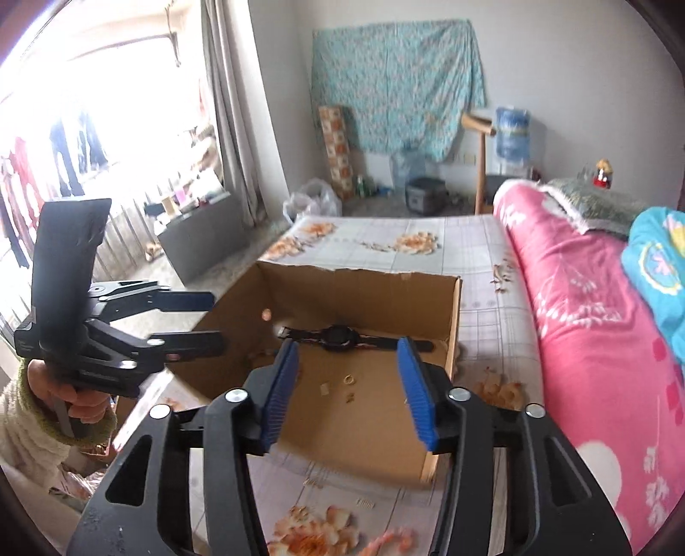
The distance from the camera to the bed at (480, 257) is 479 mm.
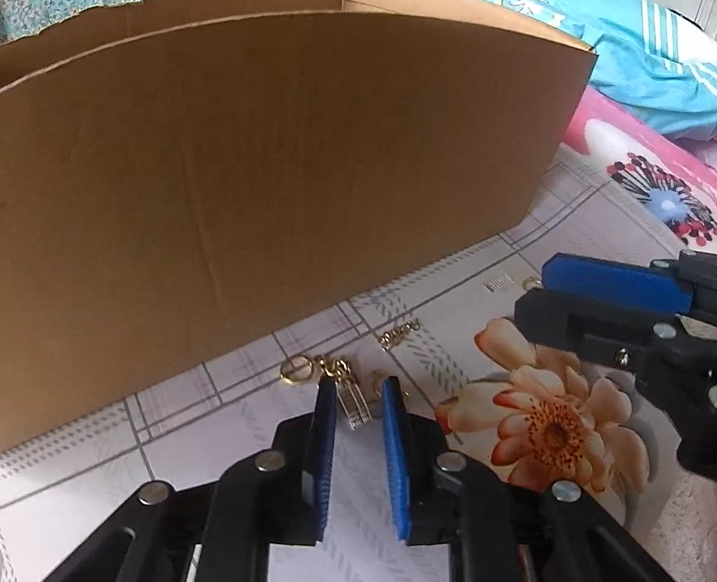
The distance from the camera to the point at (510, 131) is 127 mm.
